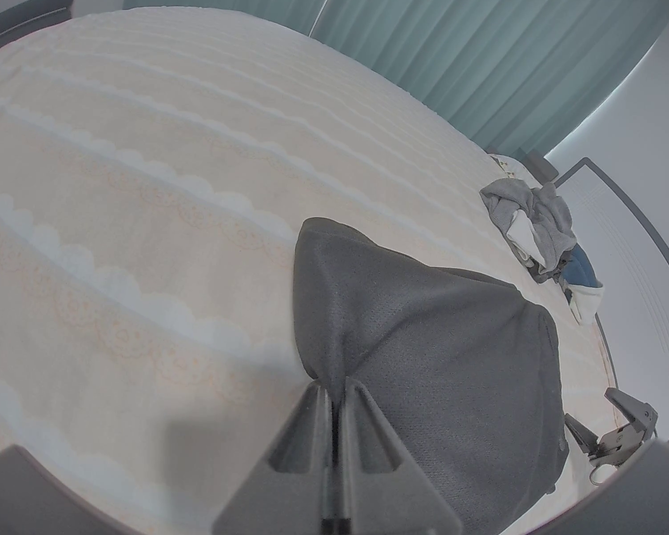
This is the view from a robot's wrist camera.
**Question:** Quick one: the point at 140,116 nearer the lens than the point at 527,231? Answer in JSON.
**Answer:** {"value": true}

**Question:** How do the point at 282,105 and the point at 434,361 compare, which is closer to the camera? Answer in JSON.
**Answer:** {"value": "point at 434,361"}

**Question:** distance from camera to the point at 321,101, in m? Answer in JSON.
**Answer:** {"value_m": 0.298}

